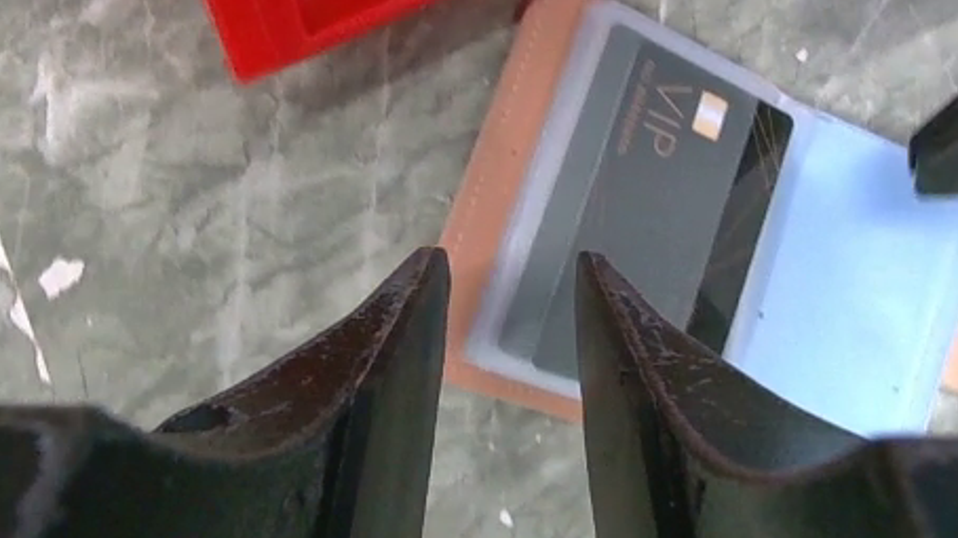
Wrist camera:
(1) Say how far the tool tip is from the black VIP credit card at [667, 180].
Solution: About 7 cm
